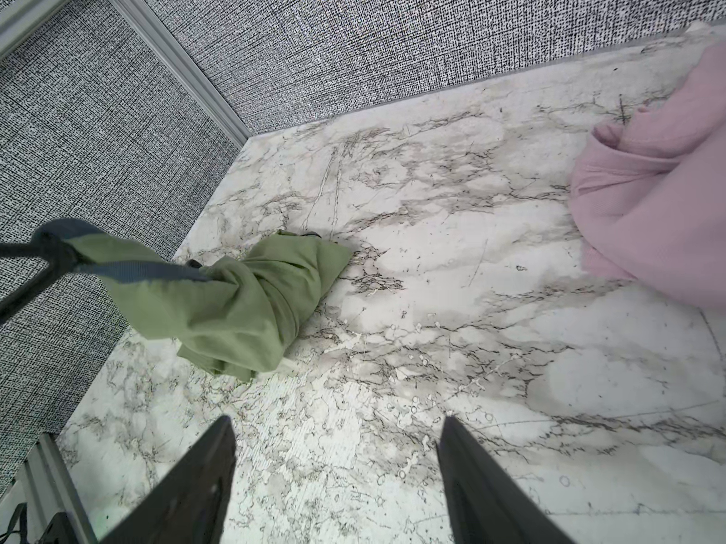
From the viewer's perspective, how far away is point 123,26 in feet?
1.852

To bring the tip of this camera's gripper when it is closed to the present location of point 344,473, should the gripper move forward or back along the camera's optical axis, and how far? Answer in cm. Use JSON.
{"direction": "forward", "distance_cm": 18.0}

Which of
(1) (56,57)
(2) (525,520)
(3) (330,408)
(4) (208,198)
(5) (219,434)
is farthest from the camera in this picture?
(4) (208,198)

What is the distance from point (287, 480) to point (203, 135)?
2.426ft

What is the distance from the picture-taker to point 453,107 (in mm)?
443

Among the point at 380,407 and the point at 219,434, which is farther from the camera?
the point at 380,407

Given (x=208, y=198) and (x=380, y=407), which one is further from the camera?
(x=208, y=198)

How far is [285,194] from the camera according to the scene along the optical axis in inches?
21.33

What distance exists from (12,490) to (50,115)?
0.622 metres

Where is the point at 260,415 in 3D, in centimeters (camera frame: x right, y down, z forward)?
(-11.8, 15.3, 34.3)

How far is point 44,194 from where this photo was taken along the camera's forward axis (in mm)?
501

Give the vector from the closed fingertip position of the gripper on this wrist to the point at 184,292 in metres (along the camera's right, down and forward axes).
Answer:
(-0.144, -0.031, 0.153)

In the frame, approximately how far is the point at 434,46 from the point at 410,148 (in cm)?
16.2

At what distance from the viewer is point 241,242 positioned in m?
0.531

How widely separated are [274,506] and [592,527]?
247 mm

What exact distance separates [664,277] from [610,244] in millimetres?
34

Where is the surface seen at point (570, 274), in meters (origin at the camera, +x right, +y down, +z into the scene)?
(0.174, 0.002, 0.274)

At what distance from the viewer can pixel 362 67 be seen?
0.532 meters

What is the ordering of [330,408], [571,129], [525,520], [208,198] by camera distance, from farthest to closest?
[208,198] > [571,129] > [330,408] > [525,520]

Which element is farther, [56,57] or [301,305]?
[56,57]

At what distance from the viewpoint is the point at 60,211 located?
522 millimetres

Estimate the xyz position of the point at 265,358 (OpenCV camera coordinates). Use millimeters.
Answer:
(-104, 85, 317)

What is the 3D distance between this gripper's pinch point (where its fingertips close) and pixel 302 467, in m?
0.242

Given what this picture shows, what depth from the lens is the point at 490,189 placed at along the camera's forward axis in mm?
349

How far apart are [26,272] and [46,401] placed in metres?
0.233

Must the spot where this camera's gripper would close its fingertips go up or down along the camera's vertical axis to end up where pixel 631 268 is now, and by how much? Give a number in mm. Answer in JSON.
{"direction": "up", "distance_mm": 50}

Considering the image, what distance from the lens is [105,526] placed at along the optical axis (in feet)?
1.206
